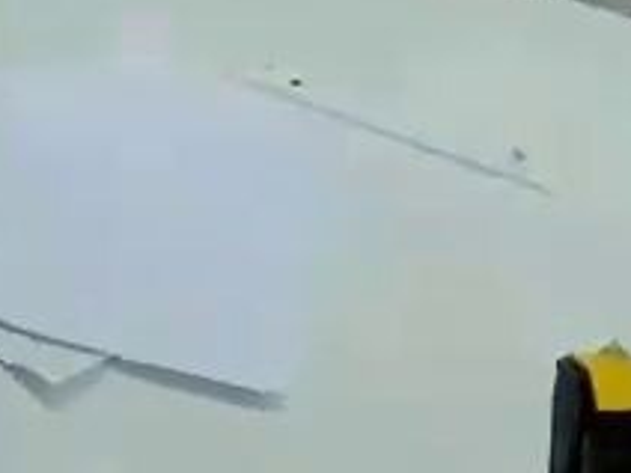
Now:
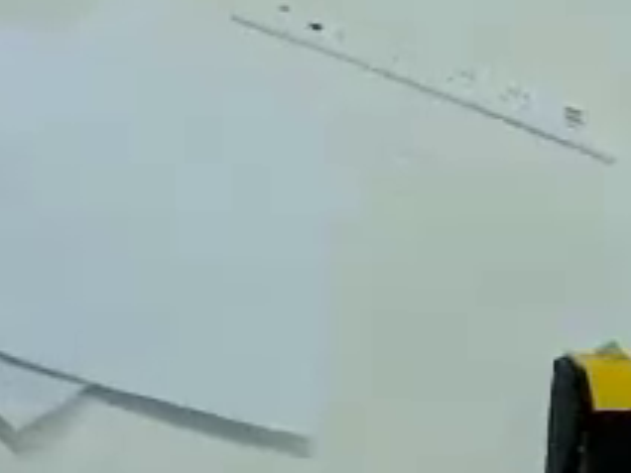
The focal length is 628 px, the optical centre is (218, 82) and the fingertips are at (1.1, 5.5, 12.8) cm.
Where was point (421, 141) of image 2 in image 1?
[395, 180]
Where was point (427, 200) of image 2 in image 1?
[398, 228]
